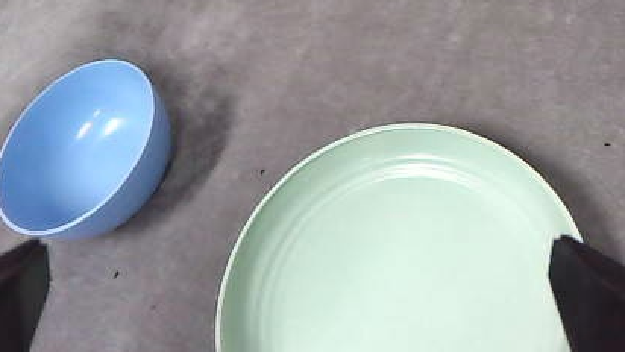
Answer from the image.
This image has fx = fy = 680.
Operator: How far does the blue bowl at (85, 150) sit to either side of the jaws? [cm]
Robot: 17 centimeters to the left
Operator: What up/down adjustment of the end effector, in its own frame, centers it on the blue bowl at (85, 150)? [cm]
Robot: 16 centimeters down
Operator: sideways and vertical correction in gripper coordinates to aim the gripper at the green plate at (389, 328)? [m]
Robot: 0.05 meters to the right / 0.17 meters down
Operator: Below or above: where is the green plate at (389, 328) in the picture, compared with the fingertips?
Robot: below
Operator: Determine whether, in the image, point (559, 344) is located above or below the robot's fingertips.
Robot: below
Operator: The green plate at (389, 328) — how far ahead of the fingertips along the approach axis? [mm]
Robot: 188 millimeters
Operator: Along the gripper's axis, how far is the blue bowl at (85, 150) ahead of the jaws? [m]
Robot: 0.38 meters
